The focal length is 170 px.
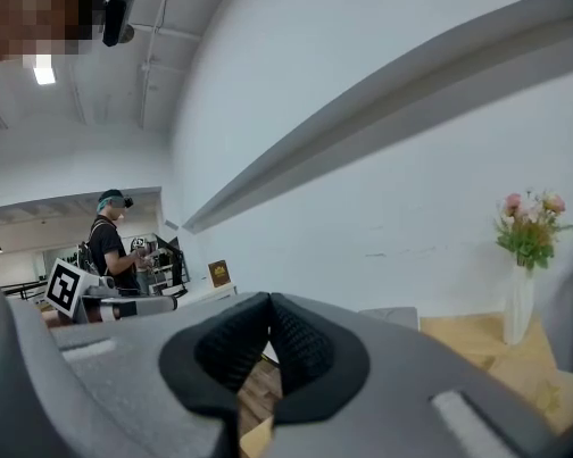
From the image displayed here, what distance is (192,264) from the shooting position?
7.840ft

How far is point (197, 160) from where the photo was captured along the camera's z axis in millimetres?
1379

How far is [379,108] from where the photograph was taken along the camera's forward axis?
0.50 meters

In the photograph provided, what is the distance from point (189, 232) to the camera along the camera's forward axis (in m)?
2.43

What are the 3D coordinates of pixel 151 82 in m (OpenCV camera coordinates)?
(-1.694, -1.832, 1.320)

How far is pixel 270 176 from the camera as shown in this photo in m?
0.98

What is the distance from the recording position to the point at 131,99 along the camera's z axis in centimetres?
157.9

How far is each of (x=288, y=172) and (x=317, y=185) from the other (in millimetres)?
202

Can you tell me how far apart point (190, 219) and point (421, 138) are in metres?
2.21

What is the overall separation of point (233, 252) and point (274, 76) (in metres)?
1.34

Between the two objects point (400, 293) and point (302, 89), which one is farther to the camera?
point (400, 293)

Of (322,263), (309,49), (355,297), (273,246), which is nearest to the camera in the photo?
(309,49)

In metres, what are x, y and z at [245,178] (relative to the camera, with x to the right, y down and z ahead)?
(-0.256, -0.308, 1.009)

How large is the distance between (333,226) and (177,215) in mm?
2526

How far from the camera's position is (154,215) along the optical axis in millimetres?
4909

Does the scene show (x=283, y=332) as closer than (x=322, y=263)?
Yes

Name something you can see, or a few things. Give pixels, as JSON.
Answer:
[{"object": "person", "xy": [114, 249]}]

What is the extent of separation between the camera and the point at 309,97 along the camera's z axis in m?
0.49
